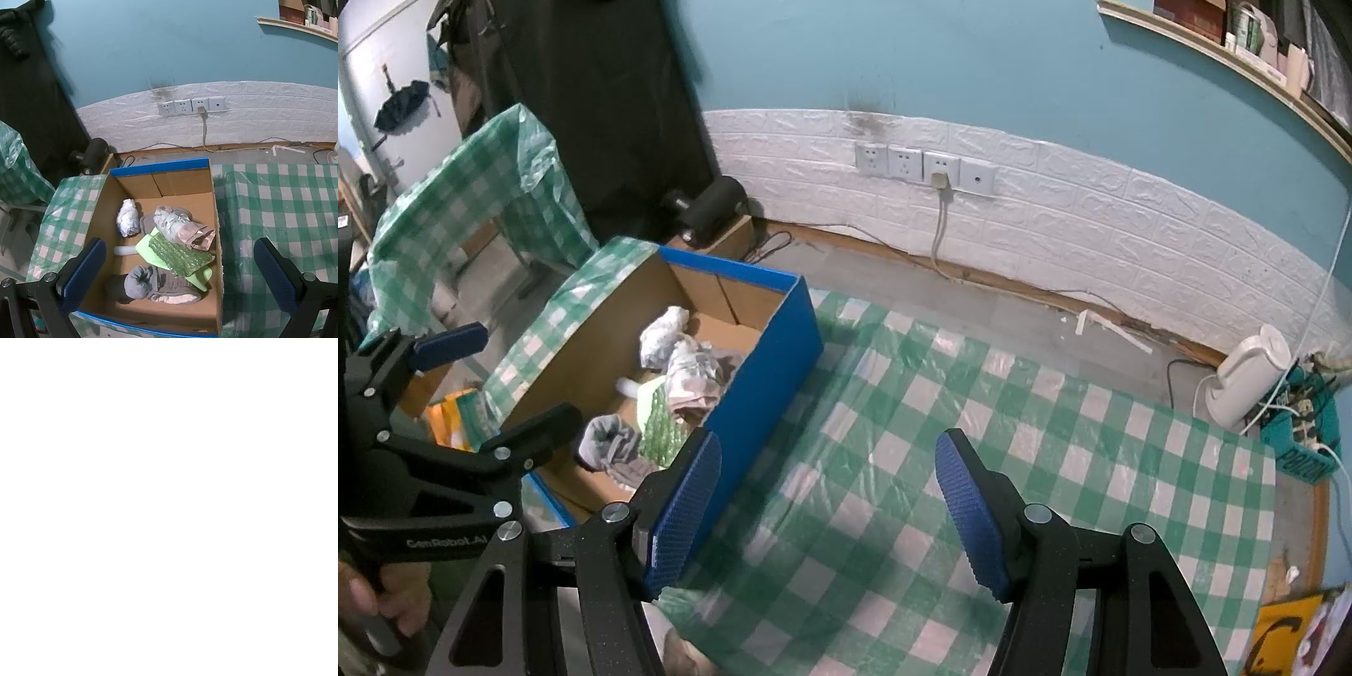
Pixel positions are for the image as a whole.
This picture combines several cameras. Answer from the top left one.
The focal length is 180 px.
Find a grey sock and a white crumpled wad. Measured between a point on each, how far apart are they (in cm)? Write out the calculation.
Grey sock: at (140, 284), depth ≈ 25.0 cm
White crumpled wad: at (128, 218), depth ≈ 37.4 cm
Difference across the image ≈ 9.8 cm
Depth difference = 37.4 − 25.0 = 12.4 cm
Total distance = √(difference across the image² + depth difference²) = √(9.8² + 12.4²) = 15.8 cm
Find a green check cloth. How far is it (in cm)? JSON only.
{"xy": [297, 217], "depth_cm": 33.9}
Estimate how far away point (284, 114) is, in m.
0.787
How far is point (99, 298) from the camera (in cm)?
27.2
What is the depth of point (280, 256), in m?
0.080
